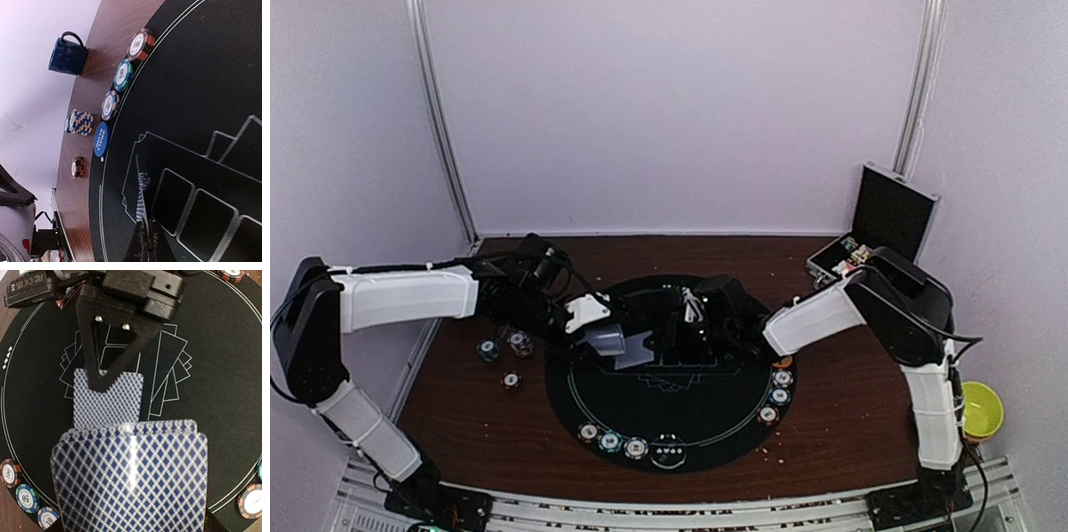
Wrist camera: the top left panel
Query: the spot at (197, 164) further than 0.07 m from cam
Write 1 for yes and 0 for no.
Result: 1
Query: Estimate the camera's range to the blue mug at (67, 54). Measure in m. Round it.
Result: 0.41
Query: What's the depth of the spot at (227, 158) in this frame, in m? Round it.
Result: 0.10
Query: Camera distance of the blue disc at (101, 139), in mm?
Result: 249
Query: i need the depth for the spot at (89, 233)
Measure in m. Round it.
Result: 0.27
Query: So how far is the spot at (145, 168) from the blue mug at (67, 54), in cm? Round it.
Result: 37
